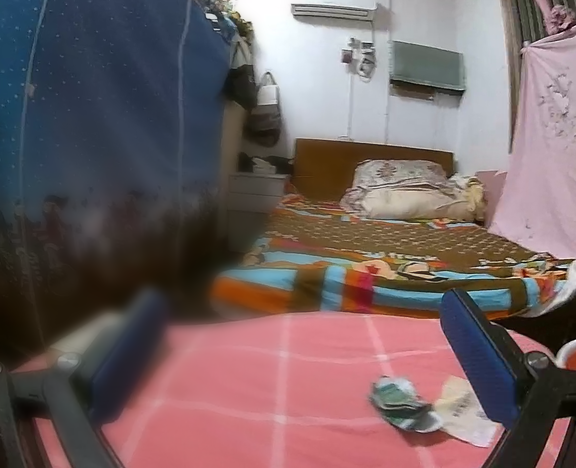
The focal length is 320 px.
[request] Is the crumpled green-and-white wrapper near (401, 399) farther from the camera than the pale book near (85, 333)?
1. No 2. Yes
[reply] 1
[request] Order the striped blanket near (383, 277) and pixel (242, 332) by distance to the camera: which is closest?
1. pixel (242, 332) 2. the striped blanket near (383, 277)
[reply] 1
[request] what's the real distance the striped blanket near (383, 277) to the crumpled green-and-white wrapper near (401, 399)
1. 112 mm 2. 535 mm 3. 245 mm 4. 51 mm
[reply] 2
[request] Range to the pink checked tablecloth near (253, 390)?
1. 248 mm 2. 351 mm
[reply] 1
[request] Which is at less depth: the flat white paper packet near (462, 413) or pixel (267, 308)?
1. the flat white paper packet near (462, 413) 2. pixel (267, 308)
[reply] 1
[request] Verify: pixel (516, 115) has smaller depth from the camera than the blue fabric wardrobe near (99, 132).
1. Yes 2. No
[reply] 2
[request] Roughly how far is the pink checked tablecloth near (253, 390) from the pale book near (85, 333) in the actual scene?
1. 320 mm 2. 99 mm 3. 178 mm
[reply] 3
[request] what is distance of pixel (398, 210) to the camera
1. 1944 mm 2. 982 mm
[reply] 1
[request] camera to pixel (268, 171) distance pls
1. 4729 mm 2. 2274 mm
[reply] 2
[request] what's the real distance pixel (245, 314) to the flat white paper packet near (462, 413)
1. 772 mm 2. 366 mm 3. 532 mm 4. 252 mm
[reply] 3
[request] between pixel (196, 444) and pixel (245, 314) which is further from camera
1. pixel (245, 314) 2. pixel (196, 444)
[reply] 1
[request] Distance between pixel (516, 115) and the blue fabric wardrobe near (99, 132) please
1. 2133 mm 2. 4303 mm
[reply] 1
